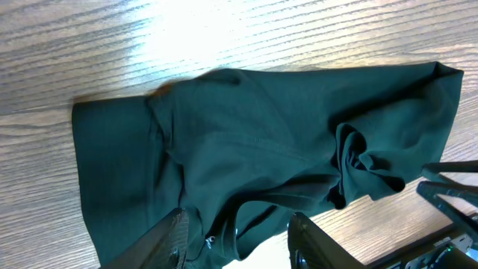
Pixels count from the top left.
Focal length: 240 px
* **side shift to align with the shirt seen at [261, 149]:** 0.021 metres right
